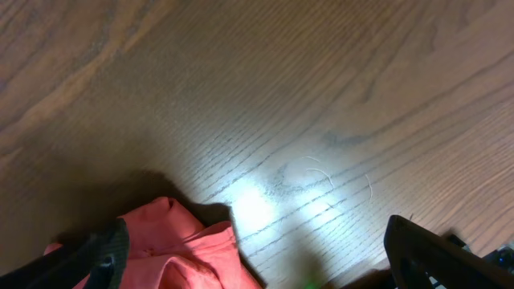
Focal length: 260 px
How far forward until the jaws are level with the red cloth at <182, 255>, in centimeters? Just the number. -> 12.1
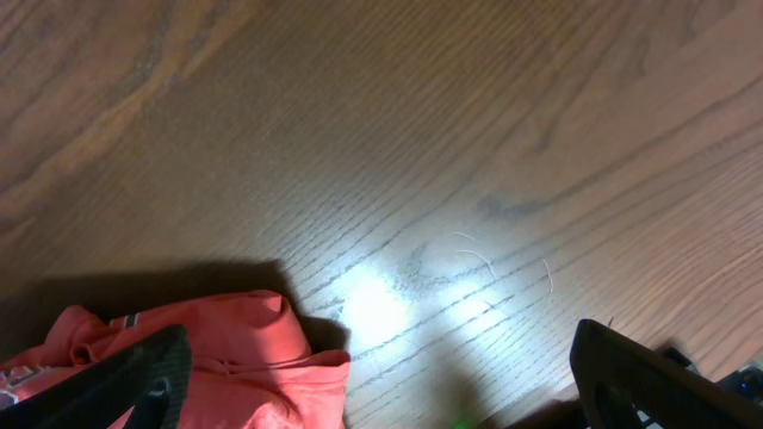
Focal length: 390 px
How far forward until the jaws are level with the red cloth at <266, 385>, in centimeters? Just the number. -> 11.5
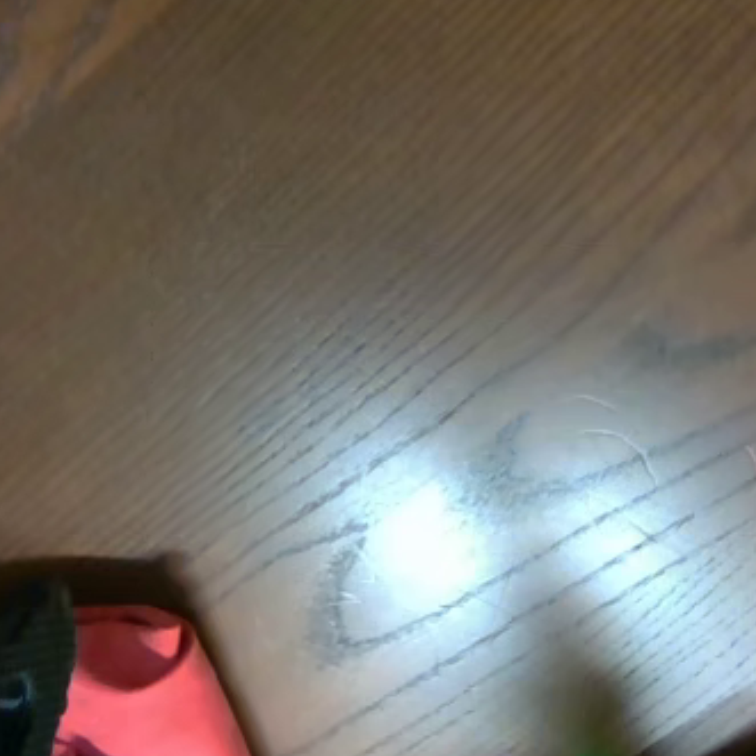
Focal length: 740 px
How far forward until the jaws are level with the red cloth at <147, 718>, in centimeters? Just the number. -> 11.9
